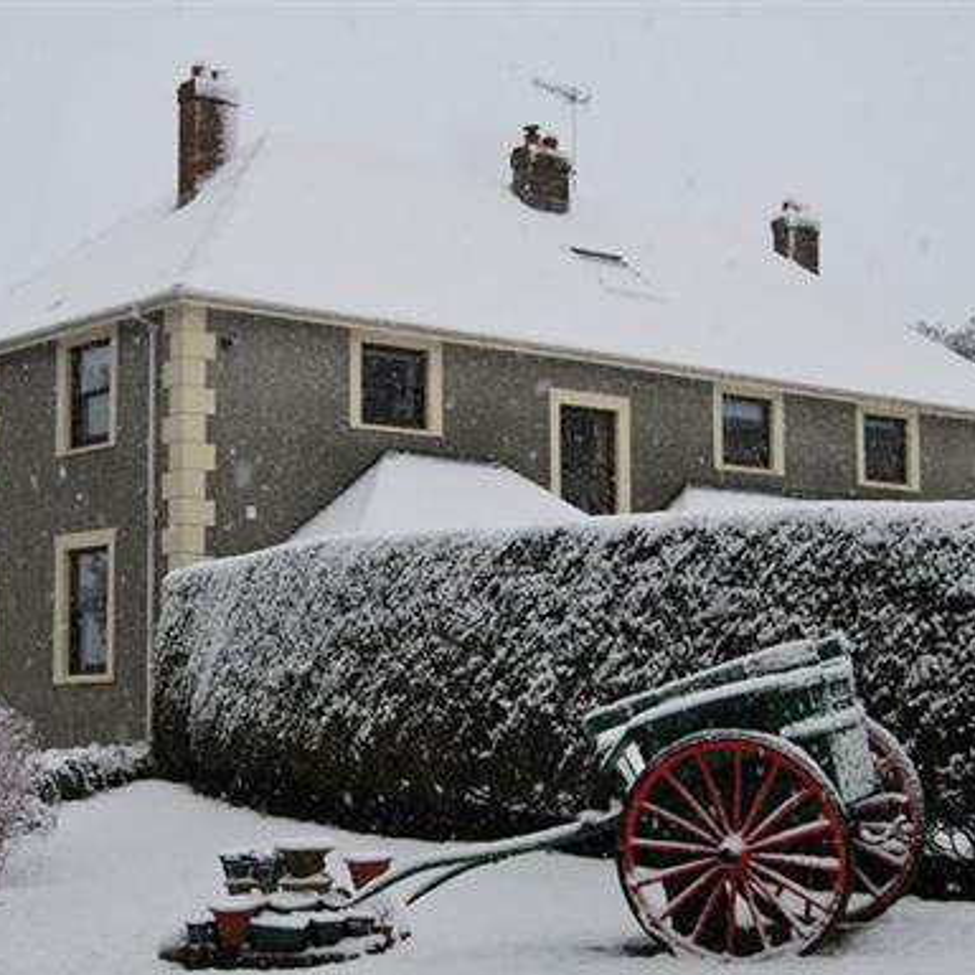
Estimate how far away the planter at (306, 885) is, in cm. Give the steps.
Edges: (278, 883), (335, 883)
Physical size ≈ 28.2 cm
Apparent size = 335 - 278 = 57 px
Focal length ≈ 1880 px
Distance = focal length * physical size / apparent size = 1880 * 28.2 / 57 = 930.1 cm
